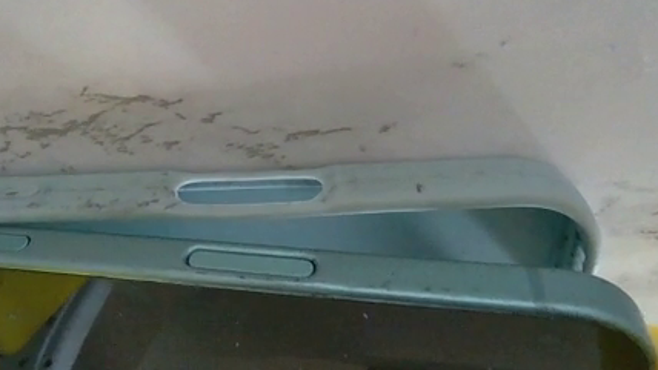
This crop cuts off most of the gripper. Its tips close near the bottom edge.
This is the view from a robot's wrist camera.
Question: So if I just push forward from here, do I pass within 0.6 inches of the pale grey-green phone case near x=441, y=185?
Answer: nope

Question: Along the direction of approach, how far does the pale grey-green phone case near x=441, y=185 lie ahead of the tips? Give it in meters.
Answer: 0.010 meters

